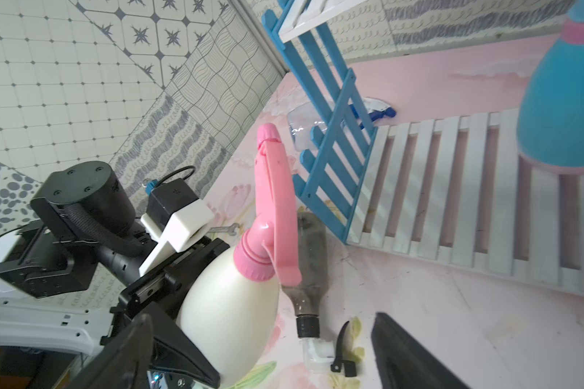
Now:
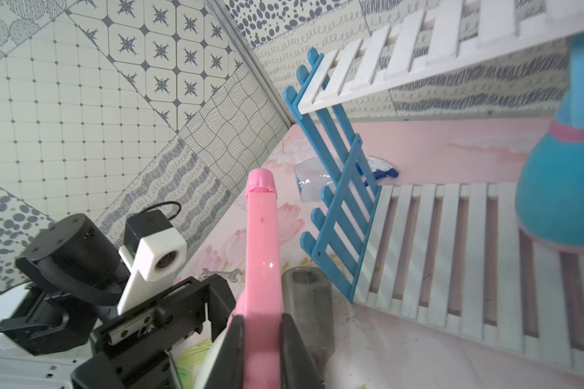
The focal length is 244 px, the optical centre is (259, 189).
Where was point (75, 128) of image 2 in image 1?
[55, 89]
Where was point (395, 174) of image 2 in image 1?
[393, 114]
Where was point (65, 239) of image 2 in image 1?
moved
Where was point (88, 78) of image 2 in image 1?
[59, 31]
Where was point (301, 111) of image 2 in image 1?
[282, 39]
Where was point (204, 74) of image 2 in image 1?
[186, 20]
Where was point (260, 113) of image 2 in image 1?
[251, 62]
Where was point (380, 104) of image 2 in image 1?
[379, 39]
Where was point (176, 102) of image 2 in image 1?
[159, 55]
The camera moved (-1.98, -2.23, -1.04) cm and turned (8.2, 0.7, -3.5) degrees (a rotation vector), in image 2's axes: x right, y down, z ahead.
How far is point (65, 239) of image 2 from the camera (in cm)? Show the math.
Match in image 1: it moved, so can't triangulate
Estimated depth: about 22.7 cm
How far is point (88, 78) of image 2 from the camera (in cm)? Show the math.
Match in image 1: (59, 31)
Lens distortion: small, but non-square pixels can throw off triangulation
Estimated depth: about 57.9 cm
